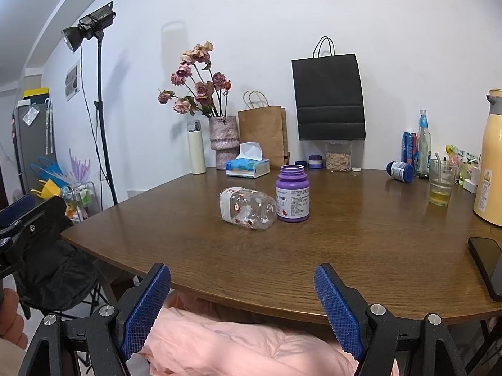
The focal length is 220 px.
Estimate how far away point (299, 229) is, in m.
0.37
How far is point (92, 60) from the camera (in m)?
1.23
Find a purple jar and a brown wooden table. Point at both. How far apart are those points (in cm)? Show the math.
Purple jar: pixel (293, 193), depth ≈ 37.7 cm
Brown wooden table: pixel (354, 248), depth ≈ 29.0 cm
Gap in the image plane ≈ 11.3 cm
Depth gap = 37.7 - 29.0 = 8.7 cm
Straight-line distance = √(gap in the image plane² + depth gap²) = √(11.3² + 8.7²) = 14.3 cm
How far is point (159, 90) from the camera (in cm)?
108.8
